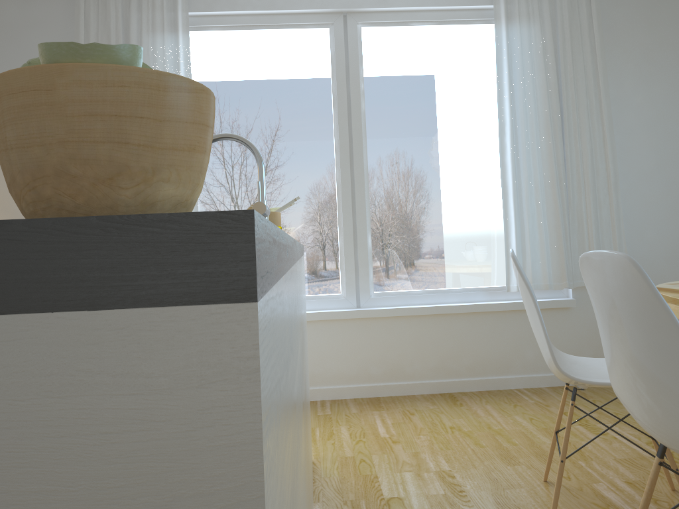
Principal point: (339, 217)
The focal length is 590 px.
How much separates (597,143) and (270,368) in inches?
152

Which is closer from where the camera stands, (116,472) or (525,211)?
(116,472)

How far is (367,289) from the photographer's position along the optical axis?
12.3 feet

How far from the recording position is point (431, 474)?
237 centimetres

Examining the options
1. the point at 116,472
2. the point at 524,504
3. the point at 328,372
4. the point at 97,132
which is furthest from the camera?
the point at 328,372

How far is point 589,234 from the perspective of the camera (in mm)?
3678

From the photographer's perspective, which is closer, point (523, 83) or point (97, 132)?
point (97, 132)

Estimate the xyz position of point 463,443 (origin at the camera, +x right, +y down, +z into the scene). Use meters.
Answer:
(0.58, 1.05, 2.73)

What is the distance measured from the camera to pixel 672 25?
388cm

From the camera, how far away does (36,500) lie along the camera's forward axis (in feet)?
0.79

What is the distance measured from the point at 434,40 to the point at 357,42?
0.52 metres

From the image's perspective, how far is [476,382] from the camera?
367cm

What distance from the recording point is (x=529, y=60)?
3724 mm

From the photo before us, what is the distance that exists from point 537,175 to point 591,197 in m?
0.37

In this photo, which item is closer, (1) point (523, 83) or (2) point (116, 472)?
(2) point (116, 472)

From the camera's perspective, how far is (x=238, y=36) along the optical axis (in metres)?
3.82

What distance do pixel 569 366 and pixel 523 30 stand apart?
7.81 ft

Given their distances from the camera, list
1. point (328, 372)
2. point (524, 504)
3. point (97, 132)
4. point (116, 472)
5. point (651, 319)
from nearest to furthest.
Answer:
1. point (116, 472)
2. point (97, 132)
3. point (651, 319)
4. point (524, 504)
5. point (328, 372)

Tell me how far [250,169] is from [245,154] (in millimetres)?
104

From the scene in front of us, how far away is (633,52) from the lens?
385 centimetres

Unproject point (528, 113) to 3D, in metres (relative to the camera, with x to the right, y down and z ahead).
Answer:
(1.20, -0.66, 3.71)

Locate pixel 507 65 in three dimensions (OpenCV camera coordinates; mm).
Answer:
(1068, -963, 3728)

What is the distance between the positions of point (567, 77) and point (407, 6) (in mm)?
1122
